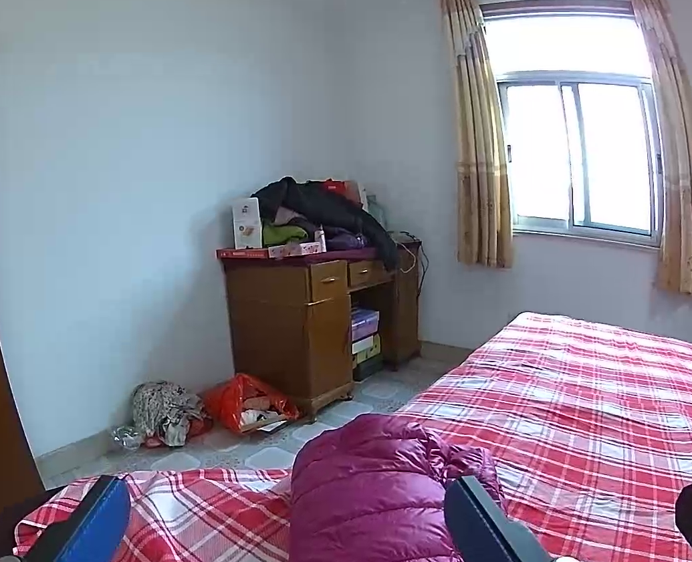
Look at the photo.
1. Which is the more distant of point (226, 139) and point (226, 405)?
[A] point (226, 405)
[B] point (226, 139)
[B] point (226, 139)
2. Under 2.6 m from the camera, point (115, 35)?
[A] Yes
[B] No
[A] Yes
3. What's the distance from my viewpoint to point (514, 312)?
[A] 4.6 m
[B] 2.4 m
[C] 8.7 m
[B] 2.4 m
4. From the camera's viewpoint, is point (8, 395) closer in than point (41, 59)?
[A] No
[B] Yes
[B] Yes
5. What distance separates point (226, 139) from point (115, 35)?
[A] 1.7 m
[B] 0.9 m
[B] 0.9 m
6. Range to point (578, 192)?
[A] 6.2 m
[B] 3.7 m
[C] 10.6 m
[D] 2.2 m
[D] 2.2 m
